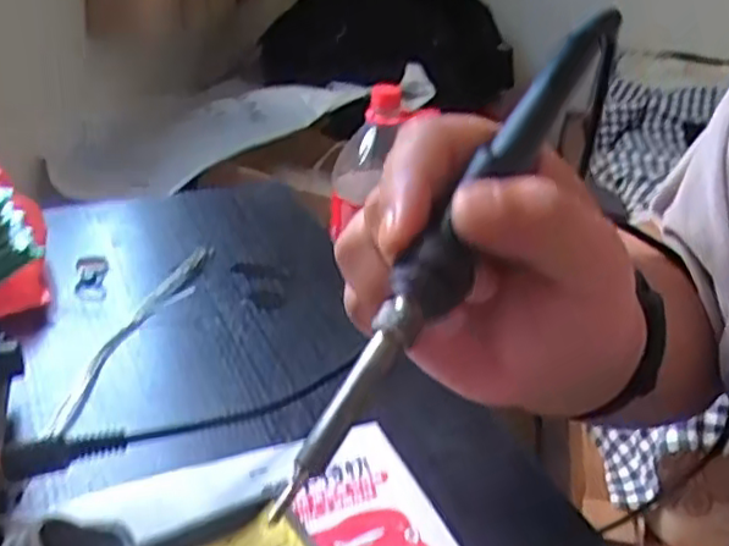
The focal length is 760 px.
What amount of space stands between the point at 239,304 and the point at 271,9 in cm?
129.8

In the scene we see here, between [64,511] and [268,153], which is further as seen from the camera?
[268,153]

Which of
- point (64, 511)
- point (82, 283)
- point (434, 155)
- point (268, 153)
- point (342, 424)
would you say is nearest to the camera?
point (342, 424)

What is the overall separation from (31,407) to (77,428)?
0.097 ft

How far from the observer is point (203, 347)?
44.6 centimetres

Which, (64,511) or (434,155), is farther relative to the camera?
(64,511)

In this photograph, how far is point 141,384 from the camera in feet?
1.348

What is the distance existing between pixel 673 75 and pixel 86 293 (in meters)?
0.435

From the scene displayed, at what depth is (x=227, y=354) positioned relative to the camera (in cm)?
43.7

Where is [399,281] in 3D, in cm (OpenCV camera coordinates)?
(1.0, 0.2, 21.3)

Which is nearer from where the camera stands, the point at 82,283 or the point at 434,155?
the point at 434,155

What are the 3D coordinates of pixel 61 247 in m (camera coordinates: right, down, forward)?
(-0.201, -0.017, 0.507)

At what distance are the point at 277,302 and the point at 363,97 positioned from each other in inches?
37.56

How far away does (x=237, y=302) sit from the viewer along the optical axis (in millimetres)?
481

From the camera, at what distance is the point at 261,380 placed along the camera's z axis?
41.8 centimetres

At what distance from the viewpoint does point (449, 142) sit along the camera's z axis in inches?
9.29

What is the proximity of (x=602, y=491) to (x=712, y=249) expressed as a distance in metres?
0.524

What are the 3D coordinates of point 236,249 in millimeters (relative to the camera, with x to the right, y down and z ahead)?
(-91, -16, 540)

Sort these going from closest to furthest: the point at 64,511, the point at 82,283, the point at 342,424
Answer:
the point at 342,424 < the point at 64,511 < the point at 82,283

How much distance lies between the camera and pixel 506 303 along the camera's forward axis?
246mm

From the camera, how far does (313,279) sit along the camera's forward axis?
514 mm

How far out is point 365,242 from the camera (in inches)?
9.73
